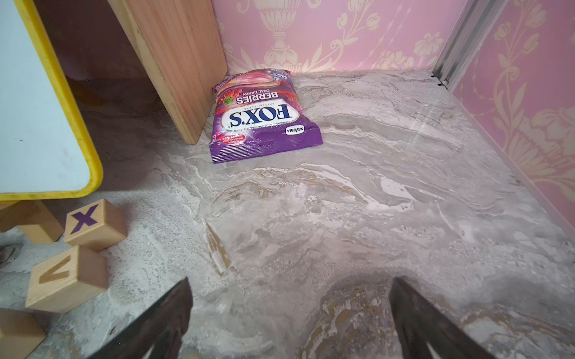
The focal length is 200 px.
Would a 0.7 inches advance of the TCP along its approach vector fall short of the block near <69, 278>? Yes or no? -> Yes.
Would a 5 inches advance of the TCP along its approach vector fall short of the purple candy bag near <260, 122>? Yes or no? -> Yes.
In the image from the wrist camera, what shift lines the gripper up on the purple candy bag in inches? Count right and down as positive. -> (-1.3, -1.3)
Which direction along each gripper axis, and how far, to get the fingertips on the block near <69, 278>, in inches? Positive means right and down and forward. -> (-6.1, 1.5, 1.3)
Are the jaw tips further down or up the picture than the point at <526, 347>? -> Up.
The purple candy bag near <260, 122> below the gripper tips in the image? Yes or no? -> No.
